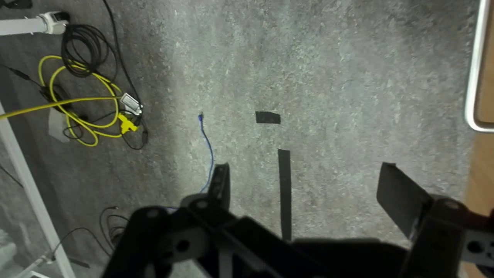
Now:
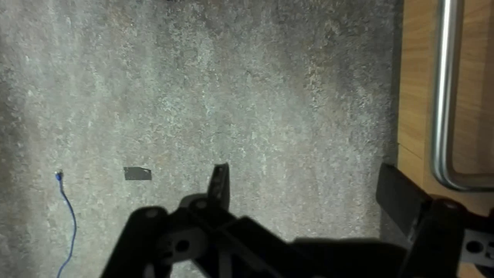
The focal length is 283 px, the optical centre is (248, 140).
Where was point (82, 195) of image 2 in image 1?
[218, 134]
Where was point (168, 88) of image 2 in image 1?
[303, 36]
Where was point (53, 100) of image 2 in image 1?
[197, 50]
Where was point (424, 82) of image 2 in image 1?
out of view
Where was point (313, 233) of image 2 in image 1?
[442, 183]
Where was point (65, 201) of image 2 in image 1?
[204, 139]
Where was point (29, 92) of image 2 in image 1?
[177, 44]
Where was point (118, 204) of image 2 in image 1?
[249, 144]
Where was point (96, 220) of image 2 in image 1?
[229, 156]
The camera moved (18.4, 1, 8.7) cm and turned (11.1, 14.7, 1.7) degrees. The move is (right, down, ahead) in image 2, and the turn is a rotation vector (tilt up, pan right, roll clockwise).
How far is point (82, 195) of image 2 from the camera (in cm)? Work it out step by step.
Match in image 1: (218, 134)
Lens distortion: small
With the camera's turn undone = (218, 134) rotated by (-11.1, -14.7, -1.7) degrees = (140, 193)
Disparity in x = 140 − 82 = 58 px
Pixels from centre = 140 − 248 = -108 px
Depth = (focal length × move right − pixels from centre × move ahead) / disparity = (283 × 18.4 − (-108) × 8.7) / 58 = (5207.2 − (-939.6)) / 58 = 6146.8 / 58 = 106.0 cm
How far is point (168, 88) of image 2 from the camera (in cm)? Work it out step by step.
Match in image 1: (303, 36)
Lens distortion: small
With the camera's turn undone = (303, 36) rotated by (-11.1, -14.7, -1.7) degrees = (226, 96)
Disparity in x = 226 − 168 = 58 px
Pixels from centre = 226 − 248 = -22 px
Depth = (focal length × move right − pixels from centre × move ahead) / disparity = (283 × 18.4 − (-22) × 8.7) / 58 = (5207.2 − (-191.4)) / 58 = 5398.6 / 58 = 93.1 cm
